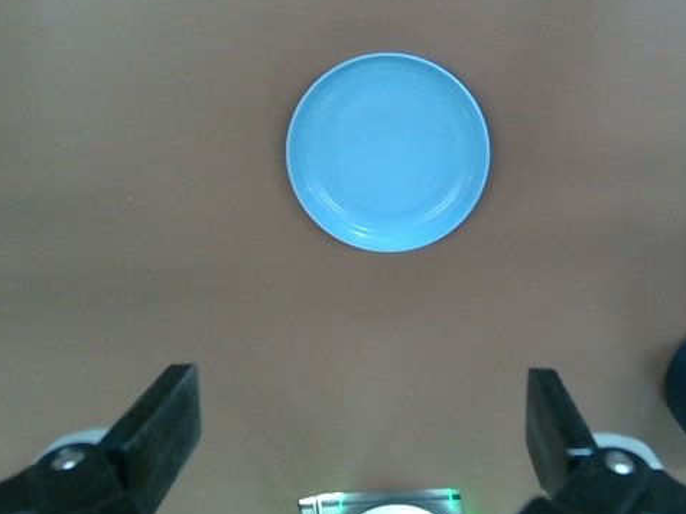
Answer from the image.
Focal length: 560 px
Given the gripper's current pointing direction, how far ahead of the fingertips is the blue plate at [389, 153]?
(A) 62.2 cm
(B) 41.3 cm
(B)
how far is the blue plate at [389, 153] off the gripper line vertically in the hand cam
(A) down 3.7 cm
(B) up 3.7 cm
(B)
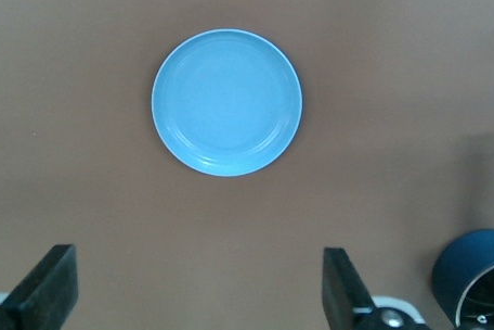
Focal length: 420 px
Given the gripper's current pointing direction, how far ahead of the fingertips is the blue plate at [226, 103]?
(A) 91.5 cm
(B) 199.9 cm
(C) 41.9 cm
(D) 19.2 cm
(C)
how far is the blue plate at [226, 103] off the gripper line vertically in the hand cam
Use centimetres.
Up 1.3 cm
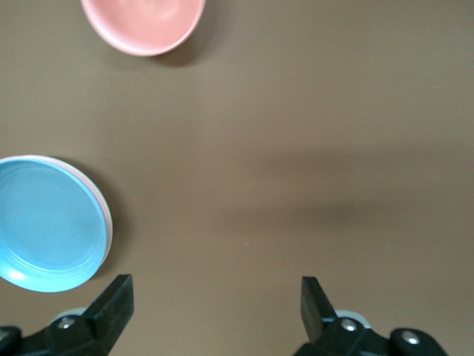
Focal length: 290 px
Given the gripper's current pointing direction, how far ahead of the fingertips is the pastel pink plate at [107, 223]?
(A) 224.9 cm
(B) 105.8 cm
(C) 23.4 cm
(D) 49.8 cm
(C)
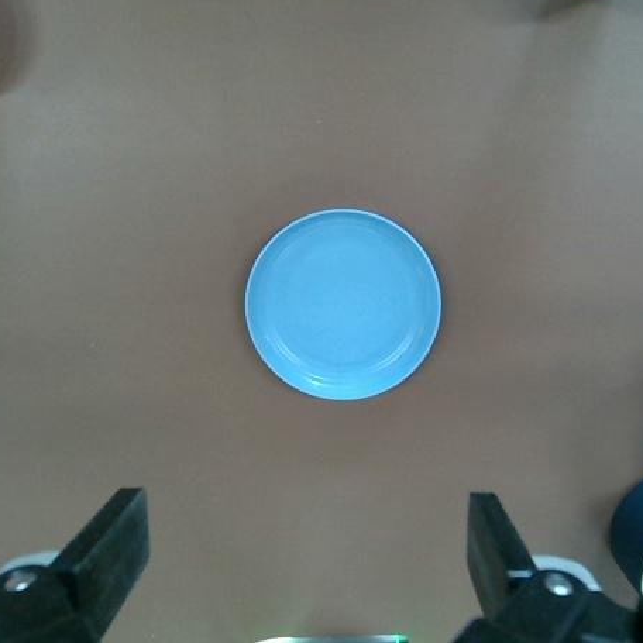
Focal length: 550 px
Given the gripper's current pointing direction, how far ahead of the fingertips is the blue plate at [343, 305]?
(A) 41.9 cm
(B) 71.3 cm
(A)
